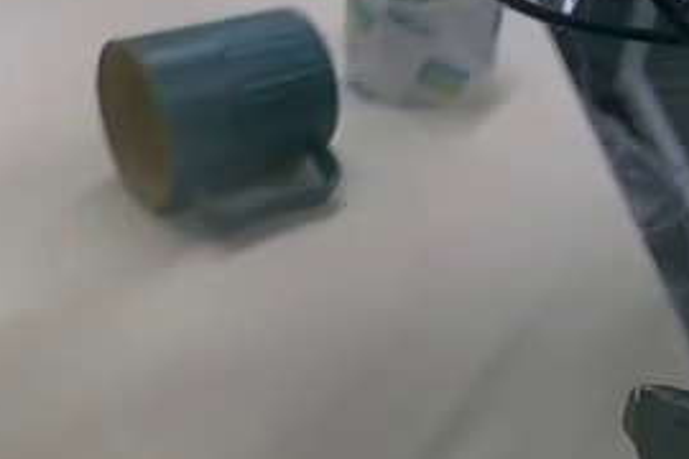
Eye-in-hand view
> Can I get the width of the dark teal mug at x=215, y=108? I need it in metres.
Roughly 0.110 metres.
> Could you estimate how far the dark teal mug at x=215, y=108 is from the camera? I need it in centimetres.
Estimated at 44.9 centimetres.
